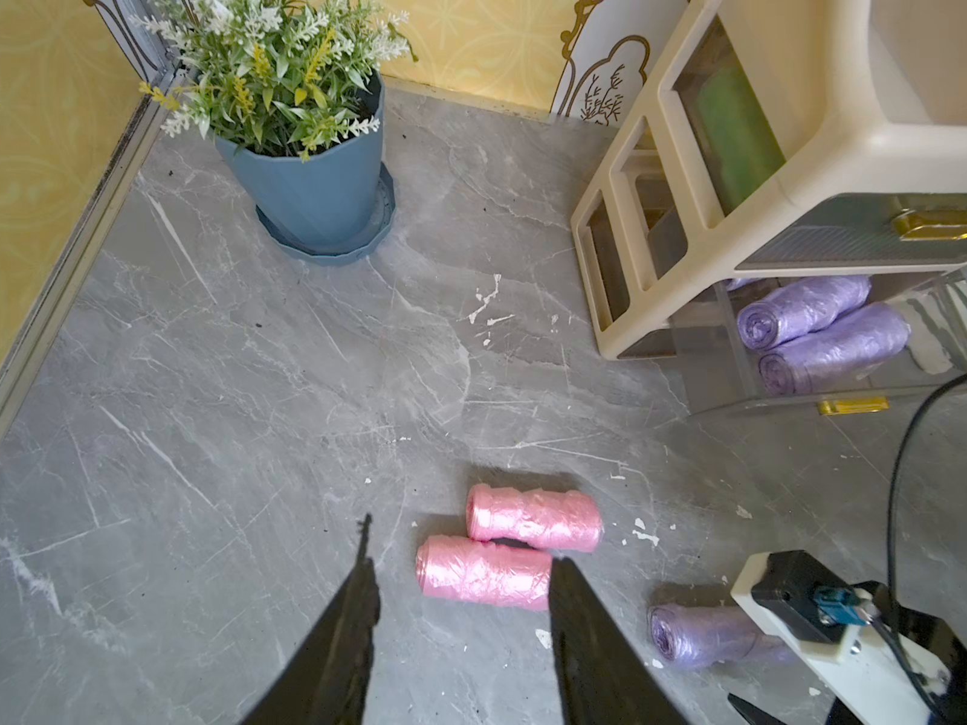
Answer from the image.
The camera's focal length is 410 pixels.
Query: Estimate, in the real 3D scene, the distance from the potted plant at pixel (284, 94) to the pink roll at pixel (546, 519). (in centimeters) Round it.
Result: Somewhere around 33 centimeters.
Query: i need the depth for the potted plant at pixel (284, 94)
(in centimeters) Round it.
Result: I'd estimate 26 centimeters.
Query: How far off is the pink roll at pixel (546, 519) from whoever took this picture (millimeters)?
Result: That's 308 millimeters.
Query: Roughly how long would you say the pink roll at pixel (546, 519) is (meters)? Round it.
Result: Best guess, 0.10 meters.
